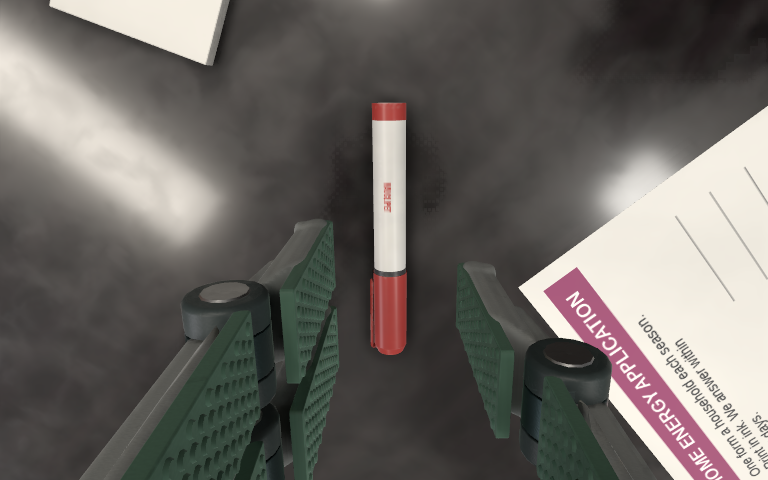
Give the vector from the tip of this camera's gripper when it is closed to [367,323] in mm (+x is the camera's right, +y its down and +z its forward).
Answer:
(-14, 21, 123)

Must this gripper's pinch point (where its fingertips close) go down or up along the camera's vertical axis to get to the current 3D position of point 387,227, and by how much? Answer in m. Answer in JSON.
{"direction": "up", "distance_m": 0.034}

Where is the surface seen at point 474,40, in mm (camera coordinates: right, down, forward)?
(45, -99, 253)

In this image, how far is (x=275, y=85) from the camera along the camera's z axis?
25.9 centimetres

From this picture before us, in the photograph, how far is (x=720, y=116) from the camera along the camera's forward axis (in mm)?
263

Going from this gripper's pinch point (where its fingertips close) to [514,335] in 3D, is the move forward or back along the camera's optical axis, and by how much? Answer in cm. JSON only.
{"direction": "back", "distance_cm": 3.5}

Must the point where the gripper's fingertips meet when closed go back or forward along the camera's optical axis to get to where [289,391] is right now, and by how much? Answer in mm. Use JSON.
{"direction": "back", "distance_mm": 29}

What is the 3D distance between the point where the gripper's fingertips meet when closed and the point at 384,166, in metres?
0.103

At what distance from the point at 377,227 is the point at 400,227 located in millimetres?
12

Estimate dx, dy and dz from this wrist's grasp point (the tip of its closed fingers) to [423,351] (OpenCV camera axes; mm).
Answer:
(19, 38, 128)

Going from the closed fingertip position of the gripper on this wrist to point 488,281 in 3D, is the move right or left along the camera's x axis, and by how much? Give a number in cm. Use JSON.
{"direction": "right", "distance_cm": 3.1}

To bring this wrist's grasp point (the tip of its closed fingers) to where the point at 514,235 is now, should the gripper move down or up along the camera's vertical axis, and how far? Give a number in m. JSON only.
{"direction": "up", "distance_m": 0.030}

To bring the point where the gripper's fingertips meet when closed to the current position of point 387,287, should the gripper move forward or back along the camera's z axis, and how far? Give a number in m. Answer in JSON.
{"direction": "forward", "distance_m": 0.097}

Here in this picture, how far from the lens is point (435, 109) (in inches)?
10.32

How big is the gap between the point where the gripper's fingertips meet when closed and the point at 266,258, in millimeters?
133

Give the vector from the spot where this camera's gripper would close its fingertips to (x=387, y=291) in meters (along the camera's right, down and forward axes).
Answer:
(-0.003, 0.000, 0.098)

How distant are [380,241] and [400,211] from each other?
0.019 m

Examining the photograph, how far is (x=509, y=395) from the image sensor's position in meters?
0.131

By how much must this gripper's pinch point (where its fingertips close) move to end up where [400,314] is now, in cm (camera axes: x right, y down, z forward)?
(0.4, 1.3, 10.3)

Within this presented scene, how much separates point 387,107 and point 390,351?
130mm
